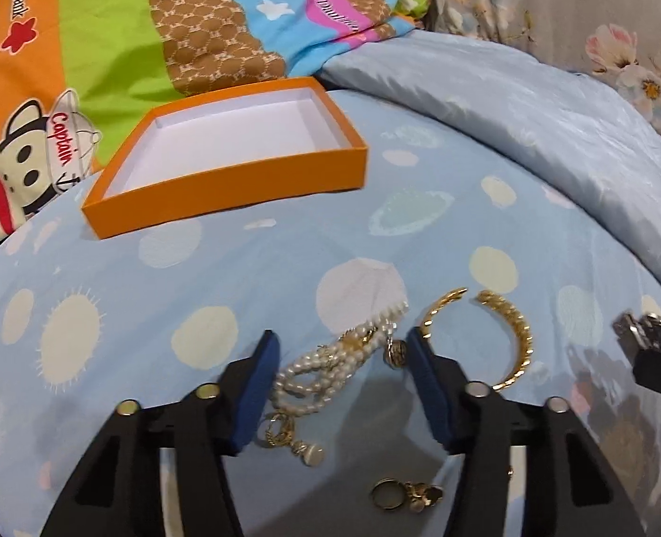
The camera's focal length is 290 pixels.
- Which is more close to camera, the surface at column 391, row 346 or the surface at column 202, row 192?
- The surface at column 391, row 346
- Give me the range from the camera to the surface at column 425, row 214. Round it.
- 18 cm
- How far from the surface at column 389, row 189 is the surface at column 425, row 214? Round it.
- 3 cm
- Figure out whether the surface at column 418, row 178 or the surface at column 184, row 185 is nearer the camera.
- The surface at column 184, row 185
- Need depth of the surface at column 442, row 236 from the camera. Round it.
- 17 cm
